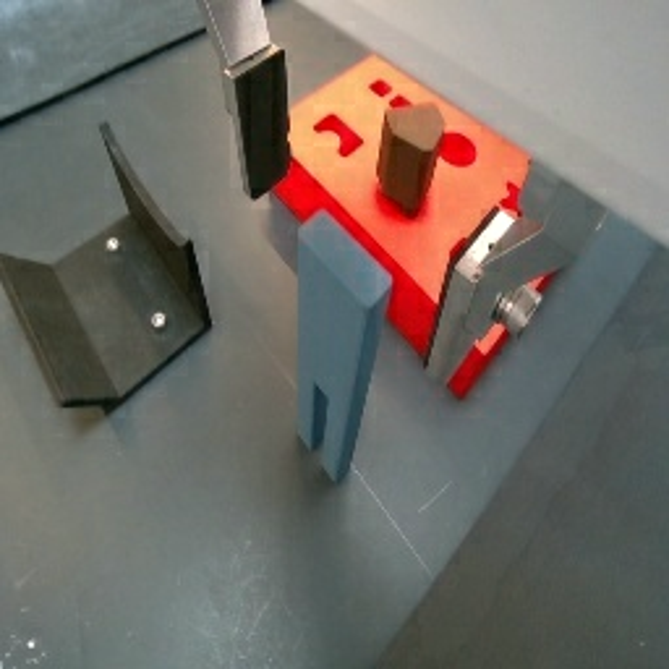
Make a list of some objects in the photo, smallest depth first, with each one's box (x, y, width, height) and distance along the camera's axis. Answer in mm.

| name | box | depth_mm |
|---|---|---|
| blue plastic block | [298, 212, 94, 269] | 158 |
| brown peg | [376, 102, 68, 115] | 273 |
| black angled bracket | [0, 123, 212, 285] | 311 |
| red shape sorter board | [274, 55, 254, 342] | 367 |

